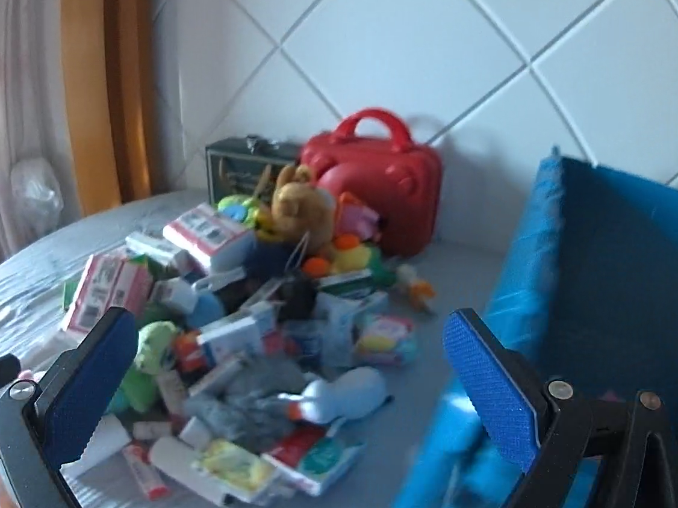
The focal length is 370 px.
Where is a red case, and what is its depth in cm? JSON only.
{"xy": [397, 174], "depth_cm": 66.6}
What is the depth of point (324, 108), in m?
0.86
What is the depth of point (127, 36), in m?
0.96
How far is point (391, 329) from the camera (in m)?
0.49
